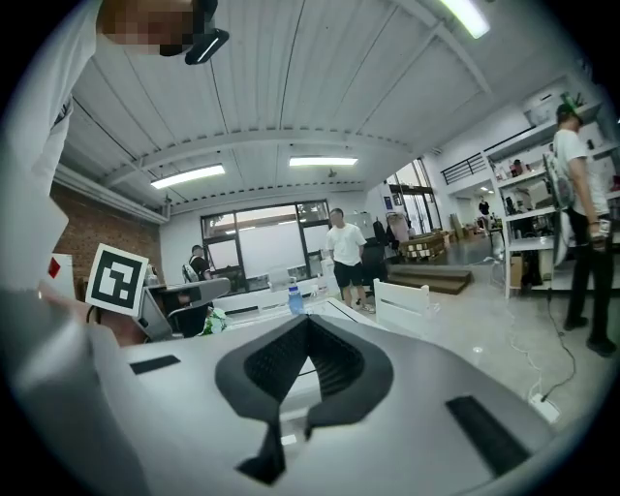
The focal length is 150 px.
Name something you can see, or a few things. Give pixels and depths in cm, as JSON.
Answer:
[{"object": "small bottle", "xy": [293, 299], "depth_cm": 58.0}]

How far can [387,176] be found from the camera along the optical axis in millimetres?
3367

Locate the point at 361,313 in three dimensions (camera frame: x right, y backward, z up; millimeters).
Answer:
(825, -2126, -1092)

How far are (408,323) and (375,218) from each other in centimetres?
432.4

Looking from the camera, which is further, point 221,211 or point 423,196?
point 423,196

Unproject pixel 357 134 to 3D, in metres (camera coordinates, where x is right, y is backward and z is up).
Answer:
(0.822, -2.086, 1.889)

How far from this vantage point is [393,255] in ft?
14.25

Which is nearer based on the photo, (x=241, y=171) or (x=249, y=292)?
(x=241, y=171)

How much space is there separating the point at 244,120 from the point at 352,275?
8.661 ft

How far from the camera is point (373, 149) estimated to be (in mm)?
2562

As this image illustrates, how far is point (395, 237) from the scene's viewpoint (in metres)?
4.06

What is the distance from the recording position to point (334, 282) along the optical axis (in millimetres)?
3374

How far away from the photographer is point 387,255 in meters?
4.29

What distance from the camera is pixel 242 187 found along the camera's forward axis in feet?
10.43

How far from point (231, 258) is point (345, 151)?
3652 mm

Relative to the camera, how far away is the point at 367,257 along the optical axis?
8.890 ft

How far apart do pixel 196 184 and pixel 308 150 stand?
2.37 m
